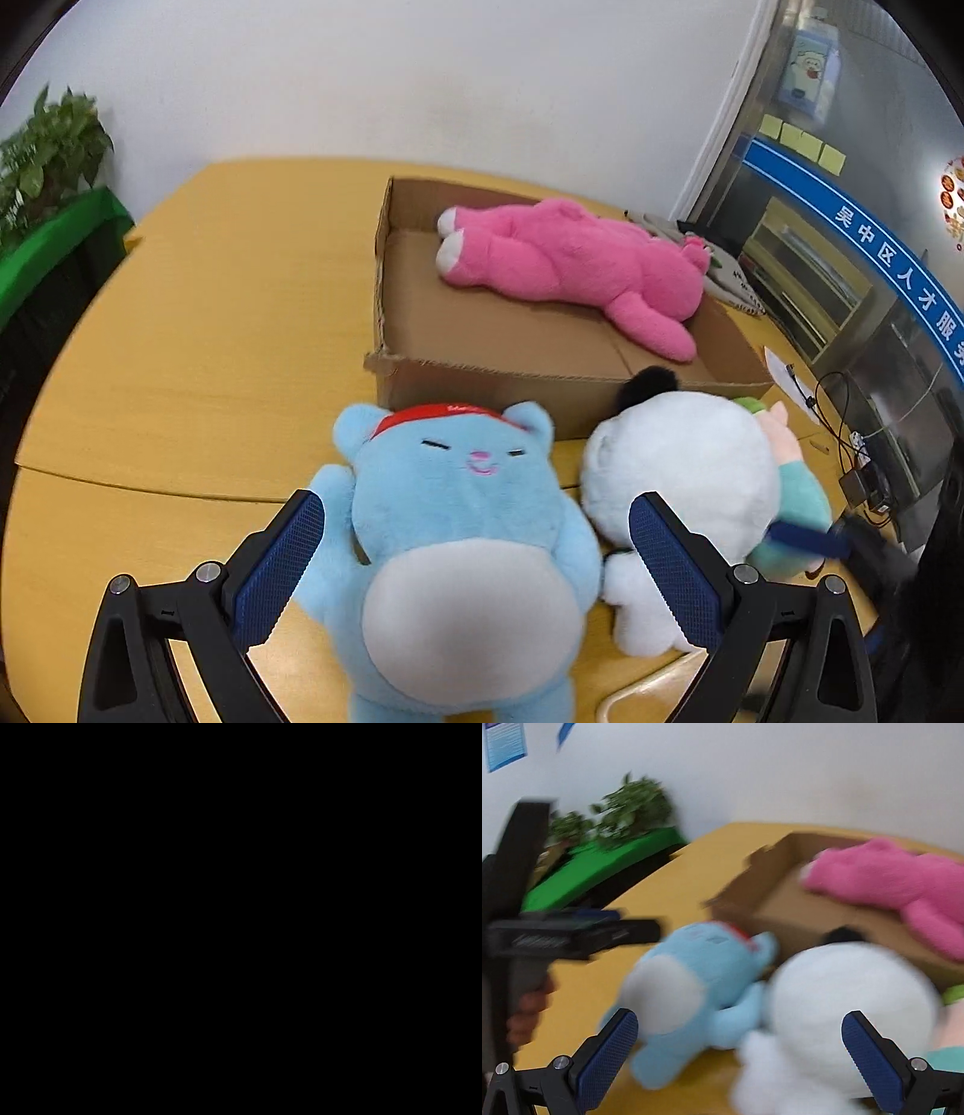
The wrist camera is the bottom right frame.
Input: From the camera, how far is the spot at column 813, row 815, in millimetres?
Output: roughly 842 mm
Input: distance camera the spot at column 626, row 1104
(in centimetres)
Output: roughly 20.1 cm
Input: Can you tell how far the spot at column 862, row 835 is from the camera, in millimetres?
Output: roughly 709 mm
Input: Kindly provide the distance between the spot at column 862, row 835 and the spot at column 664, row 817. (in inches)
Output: roughly 37.4 in
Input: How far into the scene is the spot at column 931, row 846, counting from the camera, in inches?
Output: roughly 23.1 in
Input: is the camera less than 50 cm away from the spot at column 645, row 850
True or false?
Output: false
